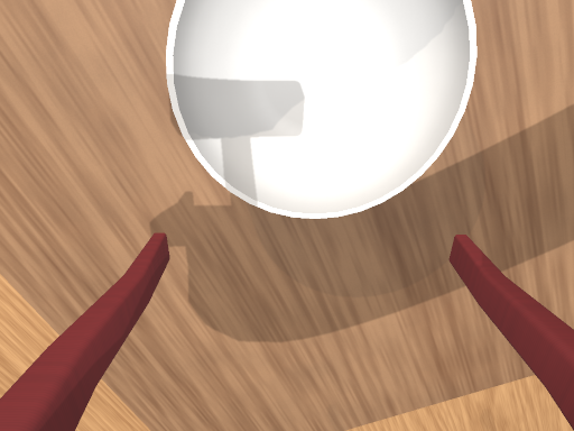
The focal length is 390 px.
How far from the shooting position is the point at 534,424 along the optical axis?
353 mm

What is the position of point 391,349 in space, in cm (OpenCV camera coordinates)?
(8.0, 10.3, 30.2)

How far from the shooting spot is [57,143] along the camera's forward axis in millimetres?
218

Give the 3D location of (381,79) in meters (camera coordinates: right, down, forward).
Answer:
(0.049, -0.071, 0.204)

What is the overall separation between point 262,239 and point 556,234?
0.631 ft

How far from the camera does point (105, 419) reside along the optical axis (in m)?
0.33

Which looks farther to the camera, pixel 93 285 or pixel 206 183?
pixel 93 285

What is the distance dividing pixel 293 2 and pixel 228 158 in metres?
0.08

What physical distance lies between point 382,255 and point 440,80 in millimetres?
117

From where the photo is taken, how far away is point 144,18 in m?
0.19

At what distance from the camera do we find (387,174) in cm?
20.7

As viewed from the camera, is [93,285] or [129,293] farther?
[93,285]

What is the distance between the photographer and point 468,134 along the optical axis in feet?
0.73

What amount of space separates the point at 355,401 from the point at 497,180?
0.690 feet

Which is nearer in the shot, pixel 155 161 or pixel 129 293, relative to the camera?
pixel 129 293

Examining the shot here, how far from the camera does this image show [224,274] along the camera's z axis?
0.26 m

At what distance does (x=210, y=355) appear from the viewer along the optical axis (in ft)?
0.98
